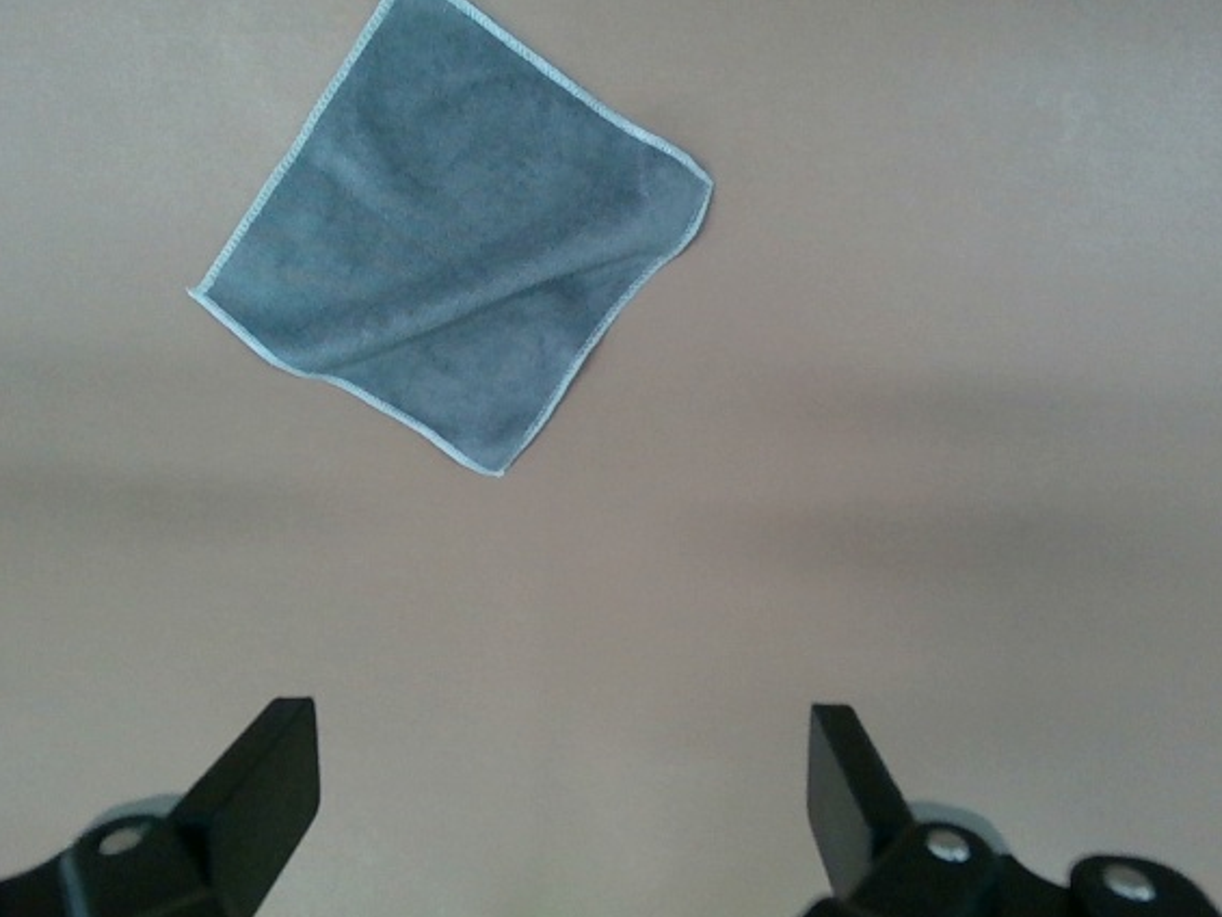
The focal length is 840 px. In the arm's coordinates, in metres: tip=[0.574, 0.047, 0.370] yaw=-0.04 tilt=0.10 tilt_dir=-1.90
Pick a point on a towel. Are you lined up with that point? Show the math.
Towel: pixel (450, 243)
Going straight down, the gripper lands at: (621, 384)
Error right in the image ≈ -0.103 m
Error up in the image ≈ 0.088 m
Image right, in the arm's axes = (cos(yaw), sin(yaw)) = (cos(-0.04), sin(-0.04)) = (0.999, -0.040)
Image up, in the arm's axes = (-sin(yaw), cos(yaw)) = (0.040, 0.999)
Move = error right × image right + error up × image up = -0.103 × (0.999, -0.040) + 0.088 × (0.040, 0.999) = (-0.099, 0.092) m
Goal = tip + move = (0.574, 0.047) + (-0.099, 0.092) = (0.475, 0.139) m
Length of the move = √((-0.099)² + 0.092²) = 0.135 m
Lined up (within 0.02 m)? 0.135 ≥ 0.02, so no
